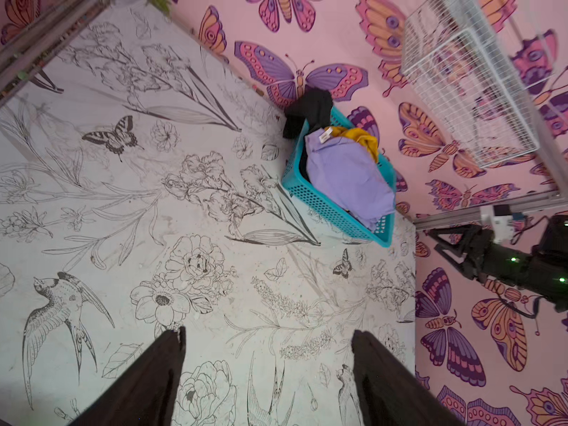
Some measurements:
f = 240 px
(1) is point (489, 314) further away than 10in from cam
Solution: yes
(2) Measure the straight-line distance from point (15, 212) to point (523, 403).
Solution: Straight-line distance, point (15, 212) to point (523, 403): 1077mm.
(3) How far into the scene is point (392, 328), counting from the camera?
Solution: The range from the camera to point (392, 328) is 728mm.
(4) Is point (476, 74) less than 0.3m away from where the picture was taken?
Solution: no
